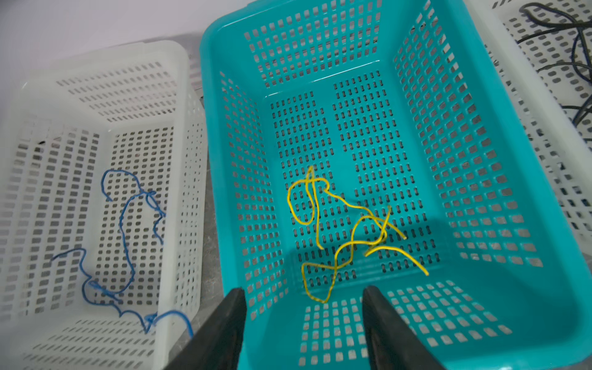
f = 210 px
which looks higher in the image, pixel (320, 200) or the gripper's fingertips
Pixel (320, 200).
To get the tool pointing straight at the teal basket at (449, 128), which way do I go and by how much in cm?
Right by 15.5 centimetres; up by 3.8 centimetres.
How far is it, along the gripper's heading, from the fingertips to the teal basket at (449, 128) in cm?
Roughly 15.1 centimetres.
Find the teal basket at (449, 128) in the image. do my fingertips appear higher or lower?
Lower.
